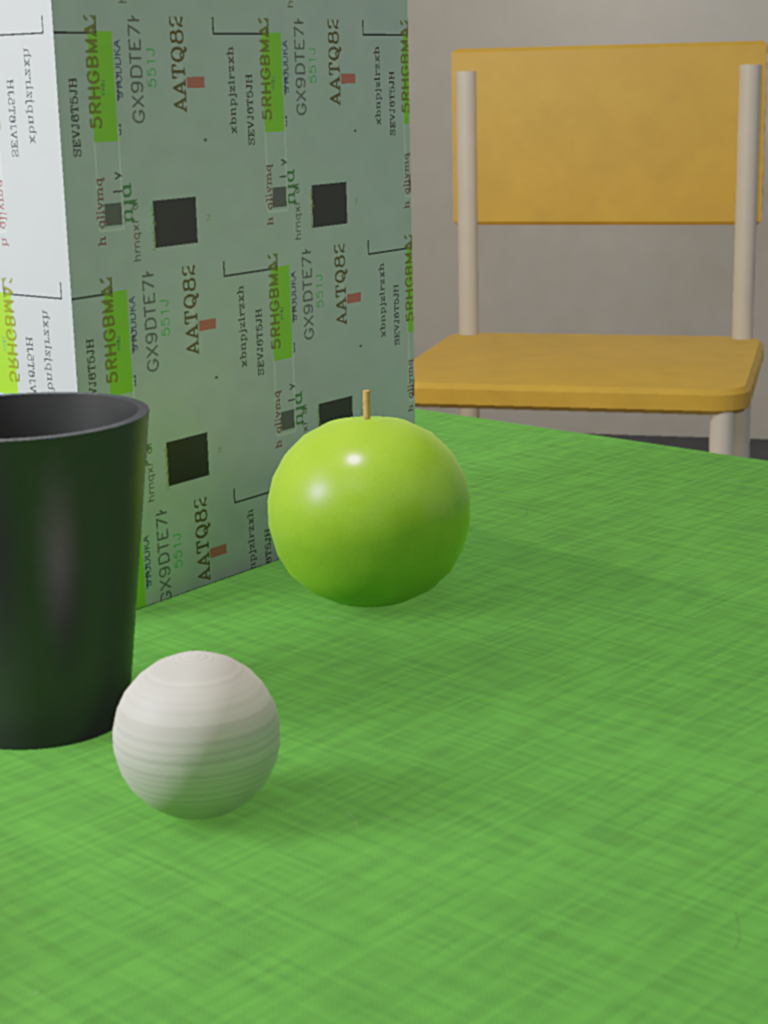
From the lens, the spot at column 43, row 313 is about 22.8 inches away.
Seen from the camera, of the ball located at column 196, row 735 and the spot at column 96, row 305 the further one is the spot at column 96, row 305.
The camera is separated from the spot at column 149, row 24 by 22.8 inches.
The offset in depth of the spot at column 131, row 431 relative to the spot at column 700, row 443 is -132.1 inches.
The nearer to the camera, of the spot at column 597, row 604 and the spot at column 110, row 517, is the spot at column 110, row 517.
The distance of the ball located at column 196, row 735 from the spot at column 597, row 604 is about 9.0 inches.
